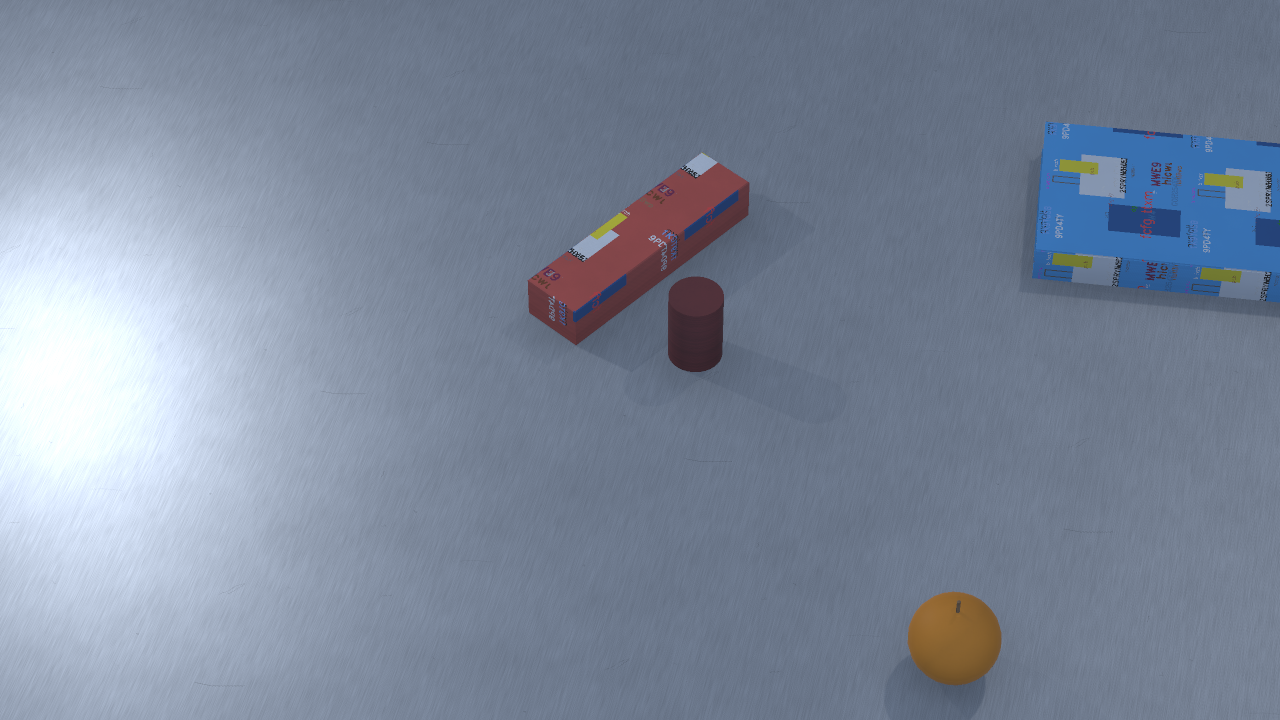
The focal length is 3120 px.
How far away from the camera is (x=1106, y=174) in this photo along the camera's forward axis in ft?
7.60

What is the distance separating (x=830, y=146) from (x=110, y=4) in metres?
0.59

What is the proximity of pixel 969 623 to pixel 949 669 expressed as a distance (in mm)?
32

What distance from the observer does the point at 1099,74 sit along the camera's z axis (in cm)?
243.7

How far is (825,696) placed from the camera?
2025 millimetres

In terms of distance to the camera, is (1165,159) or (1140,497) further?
(1165,159)

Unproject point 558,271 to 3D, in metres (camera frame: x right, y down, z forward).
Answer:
(-0.059, -0.064, 2.240)

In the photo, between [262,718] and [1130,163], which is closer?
[262,718]

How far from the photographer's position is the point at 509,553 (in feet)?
6.91

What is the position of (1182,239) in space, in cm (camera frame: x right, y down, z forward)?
(39.5, -8.8, 227.1)

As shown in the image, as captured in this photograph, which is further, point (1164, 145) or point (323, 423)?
point (1164, 145)

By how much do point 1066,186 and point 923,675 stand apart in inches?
17.74

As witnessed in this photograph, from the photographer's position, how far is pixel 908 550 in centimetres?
210.9

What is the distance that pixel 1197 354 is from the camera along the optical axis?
7.324 feet

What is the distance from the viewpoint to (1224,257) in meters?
2.26

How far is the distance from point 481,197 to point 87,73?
342 mm

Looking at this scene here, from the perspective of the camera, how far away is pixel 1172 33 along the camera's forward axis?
8.103 ft
